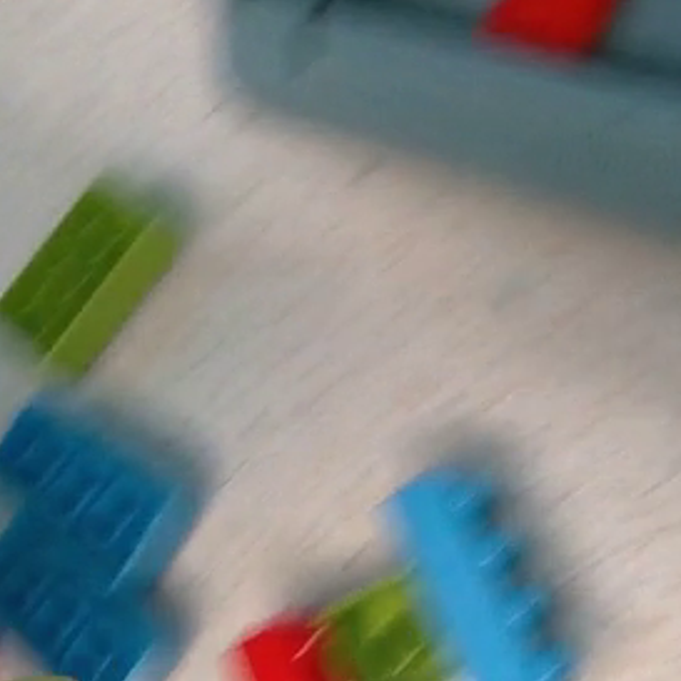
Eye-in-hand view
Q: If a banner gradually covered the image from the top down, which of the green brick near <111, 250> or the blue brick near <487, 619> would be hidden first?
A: the green brick
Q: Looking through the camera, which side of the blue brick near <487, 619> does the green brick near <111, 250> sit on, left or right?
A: left
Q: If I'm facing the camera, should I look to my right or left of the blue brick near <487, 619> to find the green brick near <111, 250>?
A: right
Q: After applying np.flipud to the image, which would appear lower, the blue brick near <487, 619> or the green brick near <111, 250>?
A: the green brick
